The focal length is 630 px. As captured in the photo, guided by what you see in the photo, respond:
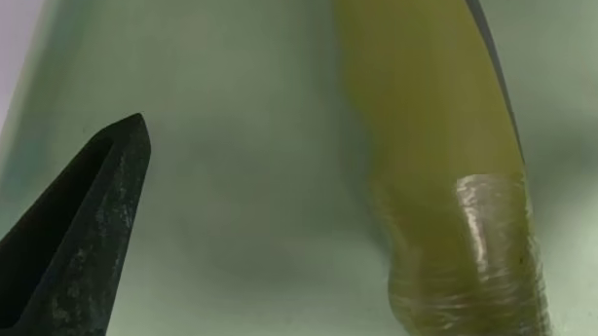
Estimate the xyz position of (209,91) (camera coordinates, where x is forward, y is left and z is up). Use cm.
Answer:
(13.7, 1.9, 1.7)

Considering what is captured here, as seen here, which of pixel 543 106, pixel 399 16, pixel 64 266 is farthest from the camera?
pixel 543 106

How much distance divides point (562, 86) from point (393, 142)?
4.8 centimetres

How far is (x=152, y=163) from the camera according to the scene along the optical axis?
0.460ft

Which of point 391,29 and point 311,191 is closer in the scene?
point 391,29

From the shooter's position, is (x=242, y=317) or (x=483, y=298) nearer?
(x=483, y=298)

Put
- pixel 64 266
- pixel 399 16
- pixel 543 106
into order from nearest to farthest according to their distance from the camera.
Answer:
pixel 64 266 → pixel 399 16 → pixel 543 106

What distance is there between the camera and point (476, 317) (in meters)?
0.11

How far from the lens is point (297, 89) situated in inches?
5.35

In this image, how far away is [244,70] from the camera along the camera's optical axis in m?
0.14

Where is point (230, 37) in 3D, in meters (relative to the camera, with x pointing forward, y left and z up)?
(0.135, 0.014, 0.028)

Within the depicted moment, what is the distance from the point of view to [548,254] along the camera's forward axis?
5.50 inches

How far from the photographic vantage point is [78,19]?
136mm

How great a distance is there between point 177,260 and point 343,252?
37mm

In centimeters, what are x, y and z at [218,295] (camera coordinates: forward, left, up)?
(14.5, 1.8, -2.9)

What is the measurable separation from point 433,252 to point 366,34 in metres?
0.04

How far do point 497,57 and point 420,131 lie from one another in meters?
0.04

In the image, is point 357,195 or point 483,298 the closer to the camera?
point 483,298

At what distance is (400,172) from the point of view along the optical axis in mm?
111

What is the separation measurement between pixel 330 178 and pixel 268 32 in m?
0.03

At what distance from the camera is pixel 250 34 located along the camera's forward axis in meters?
0.13

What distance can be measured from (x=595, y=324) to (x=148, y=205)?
0.11 metres

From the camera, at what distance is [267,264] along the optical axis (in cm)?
14.3
